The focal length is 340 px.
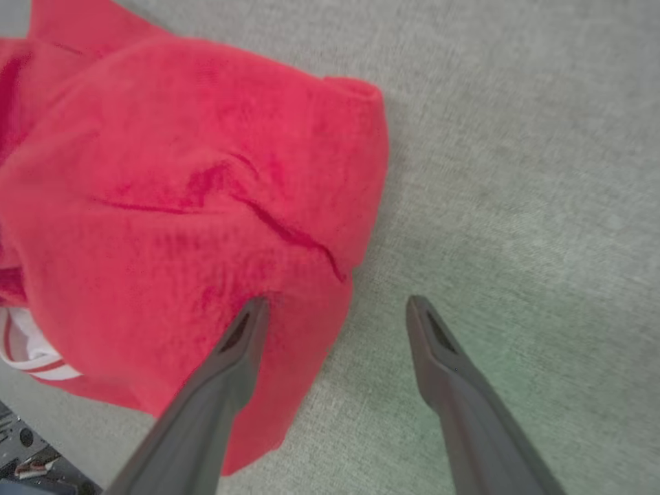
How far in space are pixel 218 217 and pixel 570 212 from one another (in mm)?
126

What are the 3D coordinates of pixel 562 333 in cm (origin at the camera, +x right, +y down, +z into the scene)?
(8.6, 3.2, 12.5)

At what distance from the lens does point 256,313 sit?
9.4 cm

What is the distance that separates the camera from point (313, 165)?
0.322 ft

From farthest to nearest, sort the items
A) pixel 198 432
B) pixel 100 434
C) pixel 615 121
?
pixel 100 434 → pixel 615 121 → pixel 198 432

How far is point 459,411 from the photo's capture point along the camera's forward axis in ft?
0.227

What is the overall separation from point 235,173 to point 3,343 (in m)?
0.128

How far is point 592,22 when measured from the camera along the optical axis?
5.19 inches

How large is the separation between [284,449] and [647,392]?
0.143 metres

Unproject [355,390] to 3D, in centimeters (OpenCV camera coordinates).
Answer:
(1.1, 5.9, 14.1)

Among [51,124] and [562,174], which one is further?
[562,174]

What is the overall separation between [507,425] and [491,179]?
0.316ft

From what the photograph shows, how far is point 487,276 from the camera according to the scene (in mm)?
131

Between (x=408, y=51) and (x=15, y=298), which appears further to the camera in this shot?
(x=408, y=51)

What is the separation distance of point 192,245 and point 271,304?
0.093ft

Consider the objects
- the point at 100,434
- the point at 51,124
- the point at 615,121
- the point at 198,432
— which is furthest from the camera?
the point at 100,434

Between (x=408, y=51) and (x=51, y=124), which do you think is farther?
(x=408, y=51)

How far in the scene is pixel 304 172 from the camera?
0.098 meters

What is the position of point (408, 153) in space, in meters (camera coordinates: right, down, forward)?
(0.032, -0.038, 0.139)

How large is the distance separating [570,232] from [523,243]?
0.68 inches

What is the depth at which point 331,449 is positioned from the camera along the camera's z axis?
144 millimetres

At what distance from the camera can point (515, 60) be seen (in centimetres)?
13.5

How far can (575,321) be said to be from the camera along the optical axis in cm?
12.4
